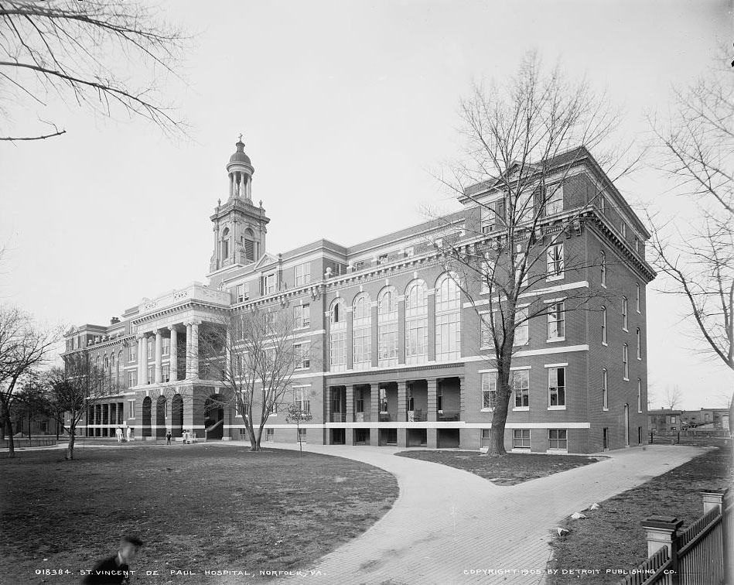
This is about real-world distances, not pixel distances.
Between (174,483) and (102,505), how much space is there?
4.23 meters

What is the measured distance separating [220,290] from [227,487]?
134 ft

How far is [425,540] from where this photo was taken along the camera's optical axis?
9.13 m

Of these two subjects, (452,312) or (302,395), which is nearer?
(452,312)

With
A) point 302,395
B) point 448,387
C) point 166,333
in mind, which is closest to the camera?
point 448,387

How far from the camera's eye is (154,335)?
2283 inches

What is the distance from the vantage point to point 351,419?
1617 inches

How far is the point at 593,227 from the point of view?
28.6m

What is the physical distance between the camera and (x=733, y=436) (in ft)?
21.8

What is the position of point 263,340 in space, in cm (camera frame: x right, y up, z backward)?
(-710, -331, -3516)

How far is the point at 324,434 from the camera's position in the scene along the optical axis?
138 ft

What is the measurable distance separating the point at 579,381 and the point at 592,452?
12.0 ft

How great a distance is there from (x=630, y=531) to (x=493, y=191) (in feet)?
78.2

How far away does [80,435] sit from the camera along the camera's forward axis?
72812 millimetres

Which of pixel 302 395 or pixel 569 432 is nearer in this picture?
pixel 569 432

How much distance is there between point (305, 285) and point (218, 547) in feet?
119

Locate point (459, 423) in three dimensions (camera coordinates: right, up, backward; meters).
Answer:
(6.00, -8.55, -33.47)

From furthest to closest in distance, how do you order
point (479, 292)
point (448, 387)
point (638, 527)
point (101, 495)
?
point (448, 387), point (479, 292), point (101, 495), point (638, 527)

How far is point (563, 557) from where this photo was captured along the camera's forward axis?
8078mm

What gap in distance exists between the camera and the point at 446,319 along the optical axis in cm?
3584

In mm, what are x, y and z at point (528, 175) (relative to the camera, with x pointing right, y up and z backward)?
(7358, 5334, -23359)

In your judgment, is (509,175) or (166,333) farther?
(166,333)

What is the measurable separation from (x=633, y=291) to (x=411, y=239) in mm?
16814
